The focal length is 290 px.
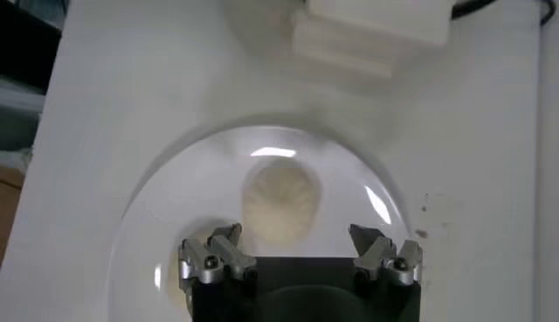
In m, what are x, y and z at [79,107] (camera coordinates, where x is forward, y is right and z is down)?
(0.289, -0.207, -0.056)

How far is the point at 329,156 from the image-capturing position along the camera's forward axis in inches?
11.51

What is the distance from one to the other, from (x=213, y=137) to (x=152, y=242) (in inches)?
4.62

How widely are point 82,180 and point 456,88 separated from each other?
1.350 ft

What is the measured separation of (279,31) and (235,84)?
78 millimetres

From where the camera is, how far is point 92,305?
26.8cm

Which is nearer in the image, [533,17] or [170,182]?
[170,182]

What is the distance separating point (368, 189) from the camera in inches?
11.46

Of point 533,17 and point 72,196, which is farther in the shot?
point 533,17

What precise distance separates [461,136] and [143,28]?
0.368 metres

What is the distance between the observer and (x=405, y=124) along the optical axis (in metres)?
0.314

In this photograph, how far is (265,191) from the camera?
290 millimetres

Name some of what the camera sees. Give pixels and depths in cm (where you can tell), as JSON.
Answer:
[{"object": "white block", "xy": [376, 21]}, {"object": "plate", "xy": [153, 219], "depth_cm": 27.6}]

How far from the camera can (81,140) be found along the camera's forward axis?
0.285 m

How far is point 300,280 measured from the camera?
14.5 cm

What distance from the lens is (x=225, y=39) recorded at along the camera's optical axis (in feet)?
1.020

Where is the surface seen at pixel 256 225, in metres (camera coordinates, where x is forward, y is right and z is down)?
(0.288, -0.027, 0.063)
